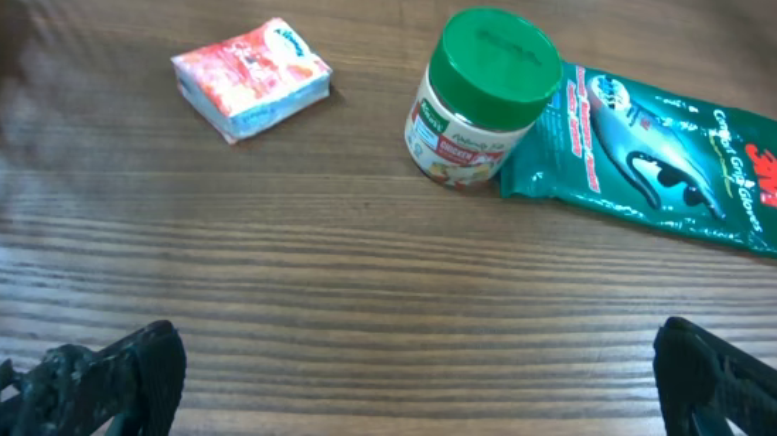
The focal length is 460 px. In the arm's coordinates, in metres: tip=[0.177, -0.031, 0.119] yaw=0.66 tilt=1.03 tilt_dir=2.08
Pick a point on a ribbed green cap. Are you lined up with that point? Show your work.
Ribbed green cap: pixel (494, 62)
Where the gripper would land if it went straight down: (345, 408)
Error right in the image ≈ 0.050 m
Error up in the image ≈ 0.147 m
Image right, in the arm's axes = (cos(yaw), sin(yaw)) = (cos(0.66), sin(0.66)) = (0.790, 0.613)
Image up, in the arm's axes = (-sin(yaw), cos(yaw)) = (-0.613, 0.790)
Move = error right × image right + error up × image up = 0.050 × (0.790, 0.613) + 0.147 × (-0.613, 0.790) = (-0.051, 0.147) m
Target = tip + move = (0.177, -0.031) + (-0.051, 0.147) = (0.126, 0.116) m
Length of the move = √((-0.051)² + 0.147²) = 0.156 m
Lined up (within 0.02 m)? 0.156 ≥ 0.02, so no
